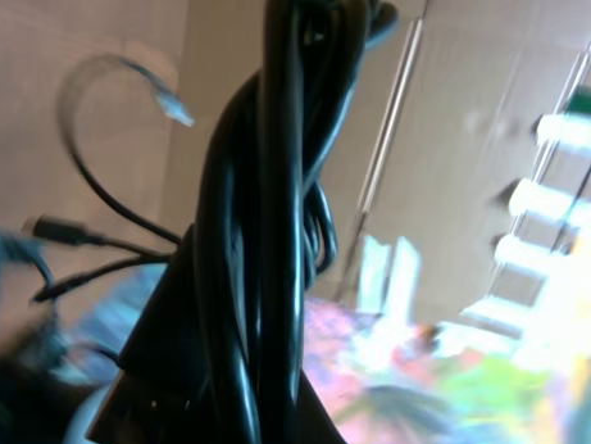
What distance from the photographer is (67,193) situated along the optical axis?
527 millimetres

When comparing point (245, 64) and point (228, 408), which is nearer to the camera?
point (228, 408)

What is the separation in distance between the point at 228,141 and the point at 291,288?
2.8cm

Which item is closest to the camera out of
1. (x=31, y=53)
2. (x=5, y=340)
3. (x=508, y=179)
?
(x=31, y=53)

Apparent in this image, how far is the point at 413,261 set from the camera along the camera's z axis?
95.0cm

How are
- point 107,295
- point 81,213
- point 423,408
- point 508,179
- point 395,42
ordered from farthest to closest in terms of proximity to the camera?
point 423,408 > point 508,179 > point 395,42 > point 107,295 > point 81,213

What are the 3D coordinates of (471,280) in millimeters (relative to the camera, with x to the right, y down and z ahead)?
(391, 131, 961)

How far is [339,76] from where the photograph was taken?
3.17 inches

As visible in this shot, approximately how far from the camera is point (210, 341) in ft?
0.224

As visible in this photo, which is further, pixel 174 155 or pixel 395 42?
pixel 174 155

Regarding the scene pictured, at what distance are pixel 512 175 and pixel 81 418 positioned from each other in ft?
2.866

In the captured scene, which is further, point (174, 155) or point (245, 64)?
point (174, 155)

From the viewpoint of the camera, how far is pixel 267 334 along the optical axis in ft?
0.230

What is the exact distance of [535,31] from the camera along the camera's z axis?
0.773m

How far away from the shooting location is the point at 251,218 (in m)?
0.074

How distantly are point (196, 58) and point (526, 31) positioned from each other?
61.7cm

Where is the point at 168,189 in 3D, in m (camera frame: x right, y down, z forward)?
(-0.288, -0.074, 0.926)

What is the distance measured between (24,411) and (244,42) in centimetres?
75.8

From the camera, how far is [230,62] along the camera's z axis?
2.720ft

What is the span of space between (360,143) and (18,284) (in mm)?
644

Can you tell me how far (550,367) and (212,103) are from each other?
0.983 m

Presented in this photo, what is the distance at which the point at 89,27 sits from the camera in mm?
478

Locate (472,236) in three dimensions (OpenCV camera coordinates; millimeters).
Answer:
(376, 32, 920)
